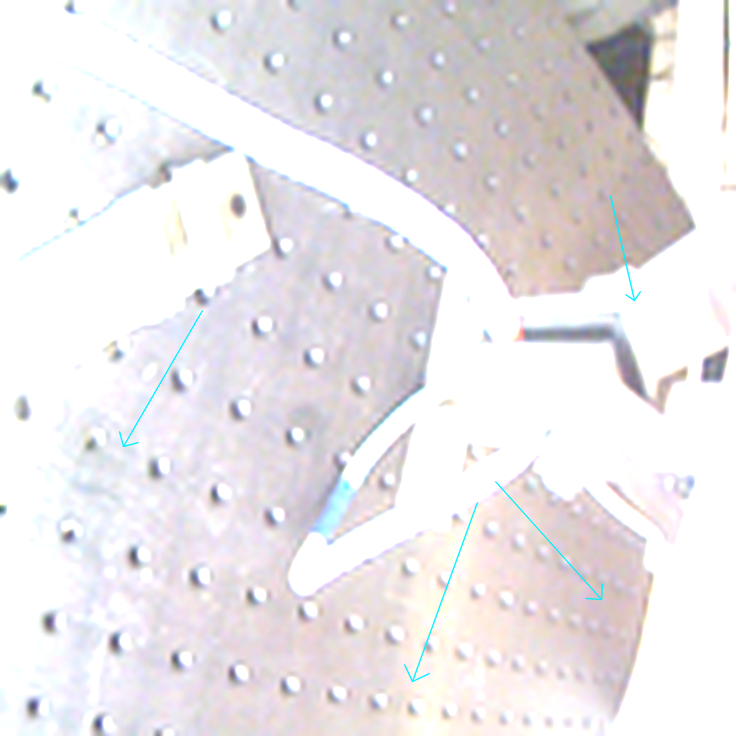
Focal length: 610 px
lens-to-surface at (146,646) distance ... 207 mm
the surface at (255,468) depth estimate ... 232 mm
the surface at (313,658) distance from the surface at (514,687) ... 145 mm
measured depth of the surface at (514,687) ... 333 mm
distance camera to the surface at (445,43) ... 282 mm
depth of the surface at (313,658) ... 250 mm
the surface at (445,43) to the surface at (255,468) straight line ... 177 mm
